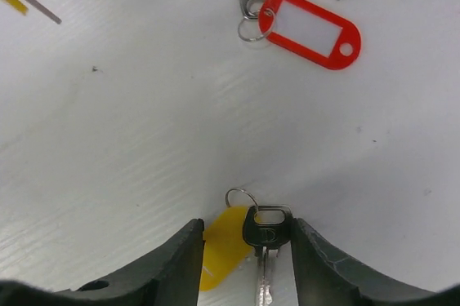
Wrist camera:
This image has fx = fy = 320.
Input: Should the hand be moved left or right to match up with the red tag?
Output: Right
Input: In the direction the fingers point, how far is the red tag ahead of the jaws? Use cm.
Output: 6.5 centimeters
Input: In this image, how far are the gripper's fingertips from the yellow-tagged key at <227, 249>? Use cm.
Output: 1.5 centimeters
